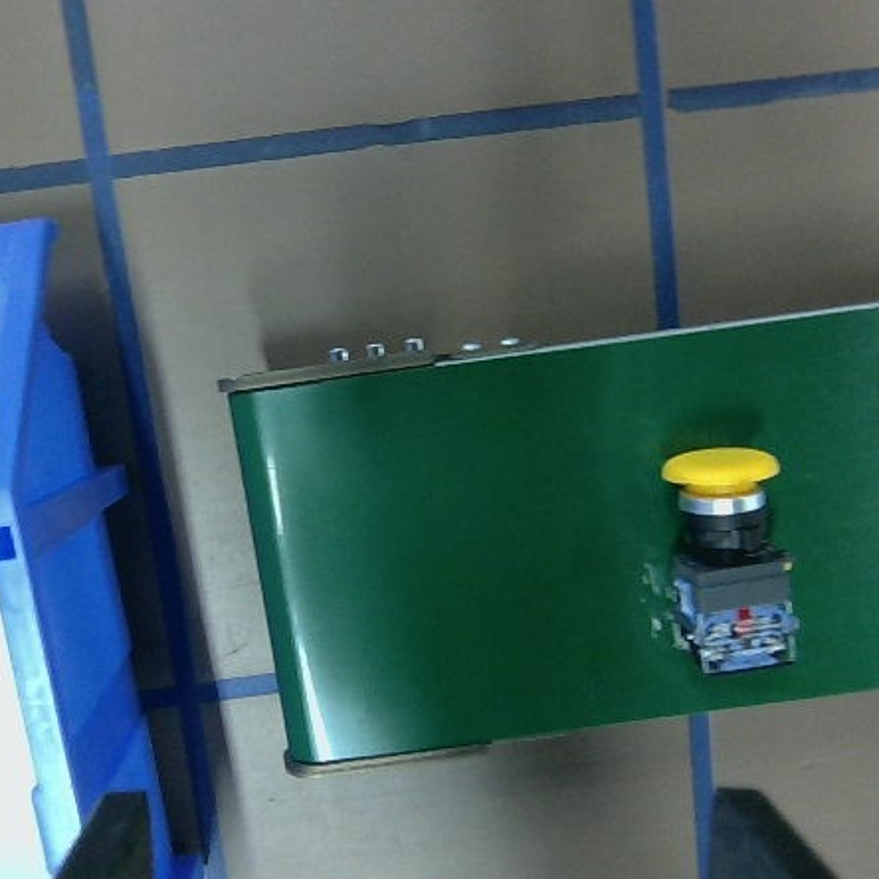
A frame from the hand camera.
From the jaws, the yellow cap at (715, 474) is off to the right as seen in the photo.
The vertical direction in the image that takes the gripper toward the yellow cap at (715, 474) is up.
